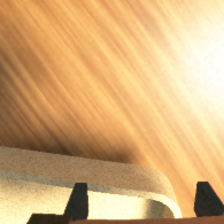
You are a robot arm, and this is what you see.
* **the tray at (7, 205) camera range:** 221 millimeters.
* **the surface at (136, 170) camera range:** 198 millimeters.
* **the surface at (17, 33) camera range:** 196 millimeters.
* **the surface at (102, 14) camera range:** 190 millimeters.
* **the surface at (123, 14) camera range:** 190 millimeters.
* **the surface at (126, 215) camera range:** 216 millimeters.
